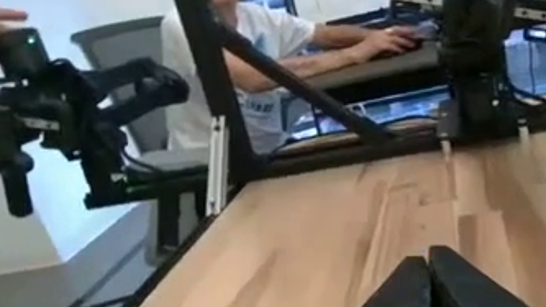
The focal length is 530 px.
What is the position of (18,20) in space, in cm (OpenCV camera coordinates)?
(-32.8, -17.4, 78.3)

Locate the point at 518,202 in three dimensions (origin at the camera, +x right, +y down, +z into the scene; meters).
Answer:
(0.254, 0.051, 0.514)

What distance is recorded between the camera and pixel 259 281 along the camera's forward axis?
1.729 feet

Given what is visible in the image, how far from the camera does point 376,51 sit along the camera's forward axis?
1254 millimetres

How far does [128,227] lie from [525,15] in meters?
3.283

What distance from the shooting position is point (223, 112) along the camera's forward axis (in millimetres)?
814

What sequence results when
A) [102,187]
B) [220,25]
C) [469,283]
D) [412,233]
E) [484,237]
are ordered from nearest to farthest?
[469,283]
[484,237]
[412,233]
[220,25]
[102,187]

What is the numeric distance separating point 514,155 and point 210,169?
1.363ft

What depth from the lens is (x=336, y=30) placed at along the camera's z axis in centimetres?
157.3

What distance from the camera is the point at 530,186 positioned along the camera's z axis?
53.8 centimetres

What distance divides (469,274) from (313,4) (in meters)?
3.250

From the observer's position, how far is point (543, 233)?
443mm

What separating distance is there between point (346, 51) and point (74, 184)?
8.227ft

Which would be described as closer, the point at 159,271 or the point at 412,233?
the point at 412,233

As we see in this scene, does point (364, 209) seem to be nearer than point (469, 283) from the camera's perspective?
No

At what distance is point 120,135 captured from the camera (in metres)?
0.953

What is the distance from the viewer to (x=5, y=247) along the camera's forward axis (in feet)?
11.014

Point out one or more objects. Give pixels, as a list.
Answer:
- person (240, 23)
